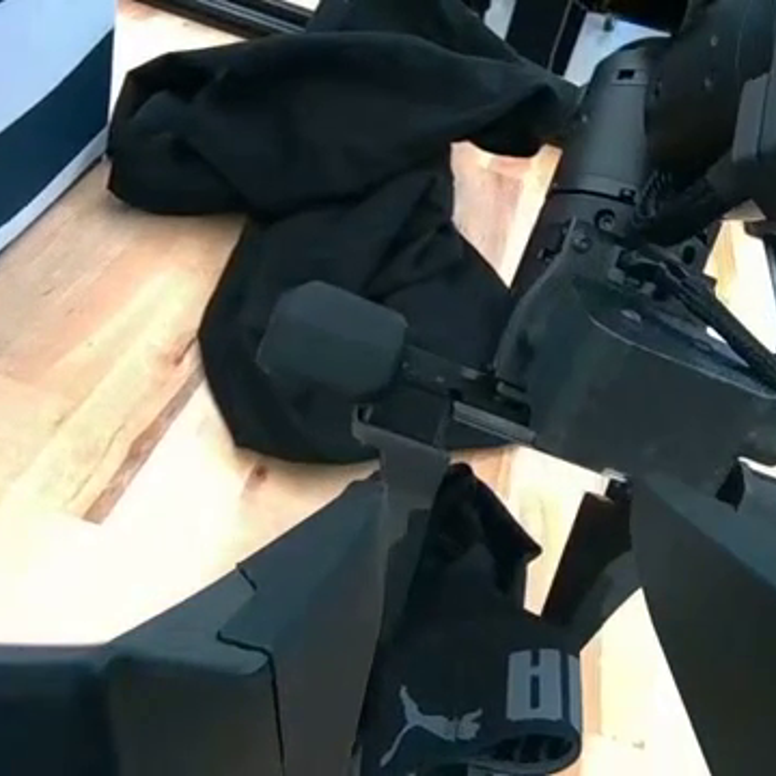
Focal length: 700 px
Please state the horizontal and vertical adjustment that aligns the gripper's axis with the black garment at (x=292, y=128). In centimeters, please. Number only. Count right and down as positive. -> [-11.1, -6.4]
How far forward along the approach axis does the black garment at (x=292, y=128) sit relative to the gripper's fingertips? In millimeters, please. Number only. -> 380
